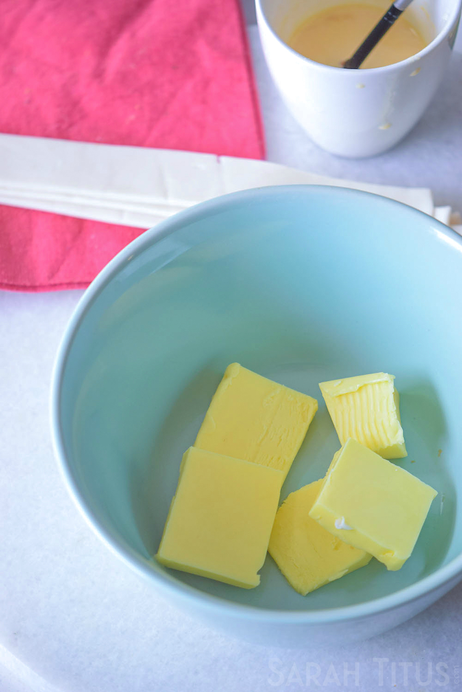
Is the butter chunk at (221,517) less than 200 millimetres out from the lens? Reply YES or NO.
NO
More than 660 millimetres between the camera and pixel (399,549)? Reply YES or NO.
NO
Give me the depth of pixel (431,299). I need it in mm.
397
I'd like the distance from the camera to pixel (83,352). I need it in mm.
370
